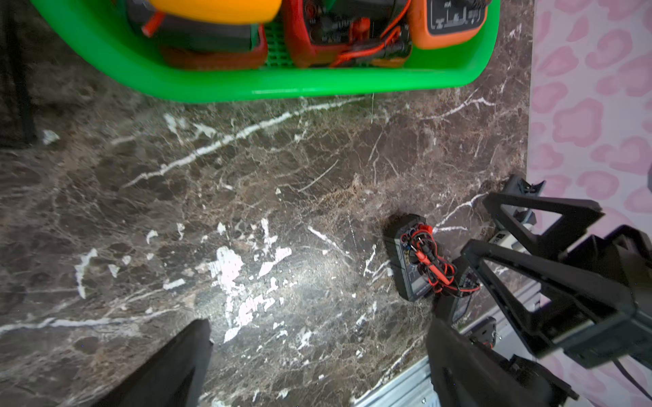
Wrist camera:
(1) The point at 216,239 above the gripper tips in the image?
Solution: yes
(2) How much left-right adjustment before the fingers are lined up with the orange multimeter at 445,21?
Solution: 11.8 cm to the right
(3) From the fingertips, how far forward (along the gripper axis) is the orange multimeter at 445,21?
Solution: 19.9 cm
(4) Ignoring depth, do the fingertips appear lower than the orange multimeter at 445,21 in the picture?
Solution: yes
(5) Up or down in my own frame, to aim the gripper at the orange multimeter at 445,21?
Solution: up
